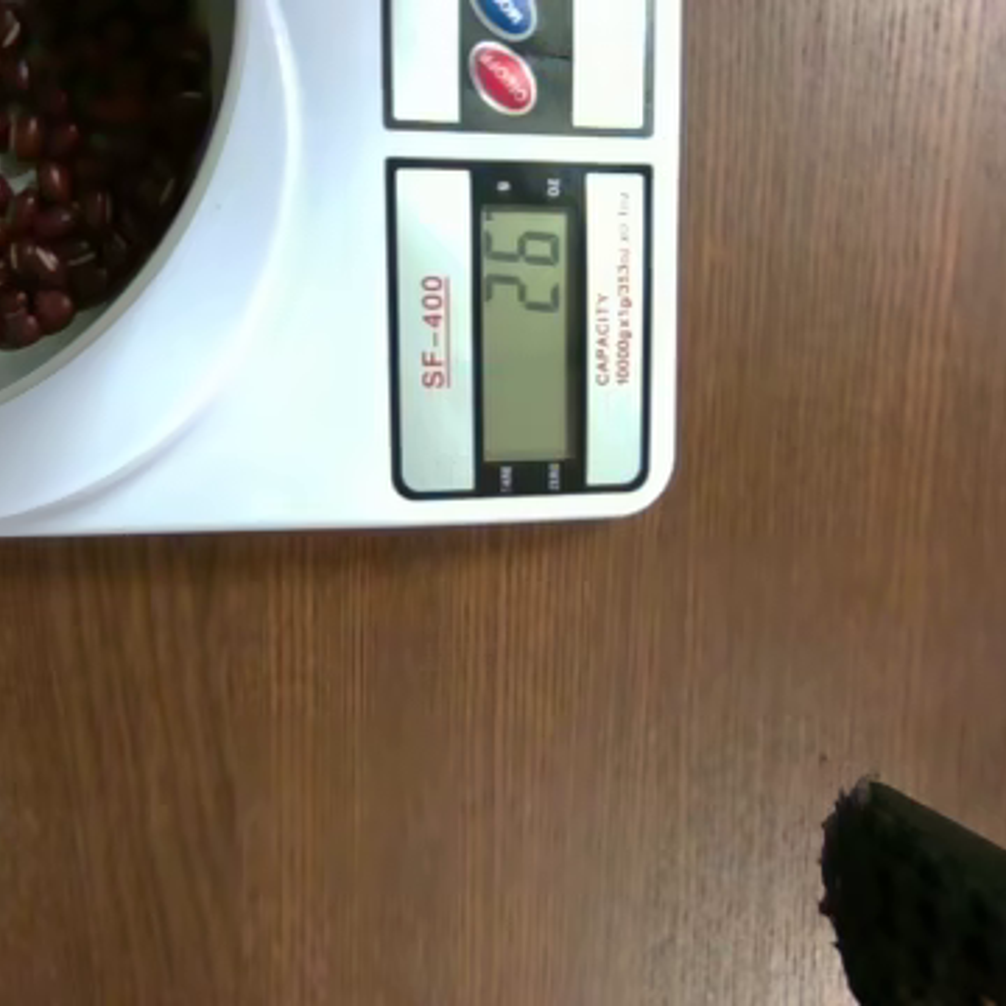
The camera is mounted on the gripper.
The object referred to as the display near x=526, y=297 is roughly 5.2 cm long.
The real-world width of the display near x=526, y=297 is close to 1.9 cm.
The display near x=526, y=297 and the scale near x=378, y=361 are 3.4 cm apart.
